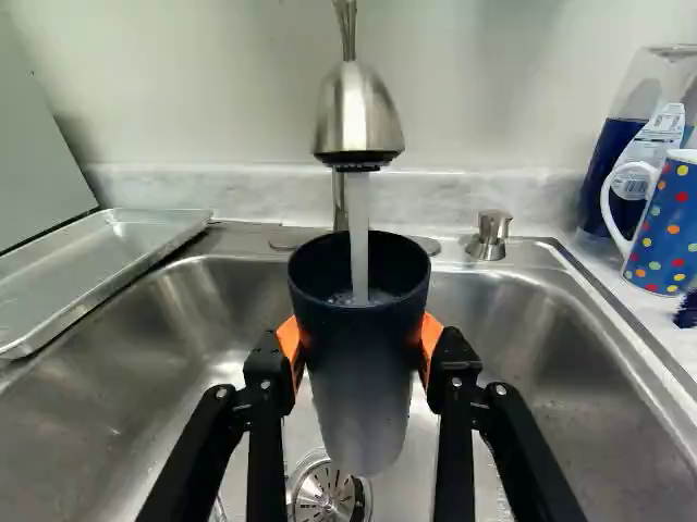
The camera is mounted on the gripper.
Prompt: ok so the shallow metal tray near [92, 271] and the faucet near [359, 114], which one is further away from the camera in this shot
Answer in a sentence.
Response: Between the shallow metal tray near [92, 271] and the faucet near [359, 114], the more distant from the lens is the shallow metal tray.

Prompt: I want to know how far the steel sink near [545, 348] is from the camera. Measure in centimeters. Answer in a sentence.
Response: The steel sink near [545, 348] appears at a camera distance of 32.2 centimetres.

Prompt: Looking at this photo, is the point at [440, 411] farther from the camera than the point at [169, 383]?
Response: No

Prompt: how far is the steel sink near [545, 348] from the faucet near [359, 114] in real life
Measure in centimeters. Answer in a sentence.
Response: The steel sink near [545, 348] lies at a distance from the faucet near [359, 114] of about 34.9 centimetres.

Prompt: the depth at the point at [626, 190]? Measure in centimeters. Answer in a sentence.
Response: The point at [626, 190] appears at a camera distance of 31.1 centimetres.

